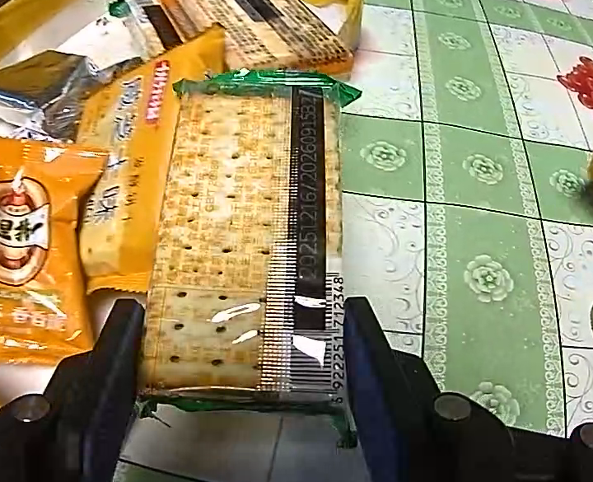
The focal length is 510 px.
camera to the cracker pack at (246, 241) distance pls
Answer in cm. 11.9 centimetres
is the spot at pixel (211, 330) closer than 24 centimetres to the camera Yes
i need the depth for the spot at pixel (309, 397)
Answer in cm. 10.4 centimetres
